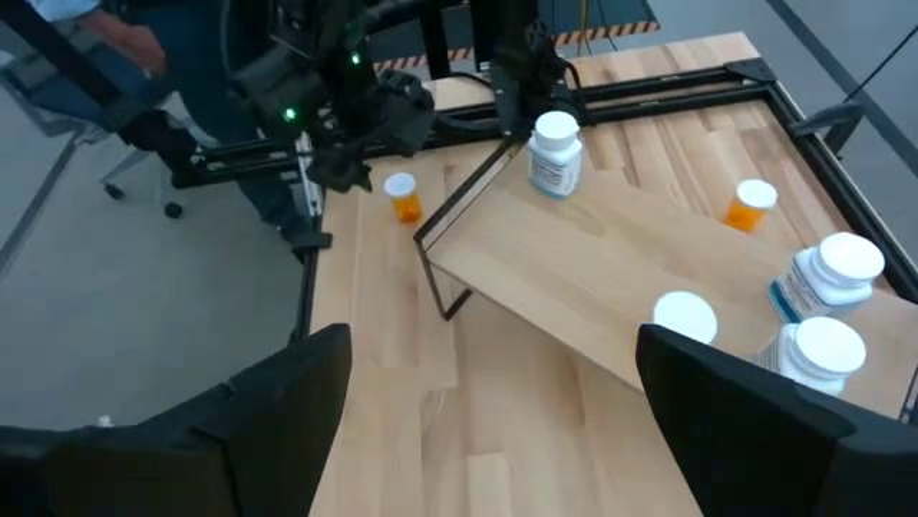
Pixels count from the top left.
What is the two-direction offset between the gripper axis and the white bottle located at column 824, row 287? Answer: It's 26.1 cm right and 8.3 cm down.
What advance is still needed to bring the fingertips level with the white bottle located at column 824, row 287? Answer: Roughly 21.6 cm.
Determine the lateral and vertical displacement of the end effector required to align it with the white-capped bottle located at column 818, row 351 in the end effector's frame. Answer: It's 22.8 cm right and 10.7 cm down.
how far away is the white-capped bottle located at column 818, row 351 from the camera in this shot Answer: Approximately 30.3 cm.
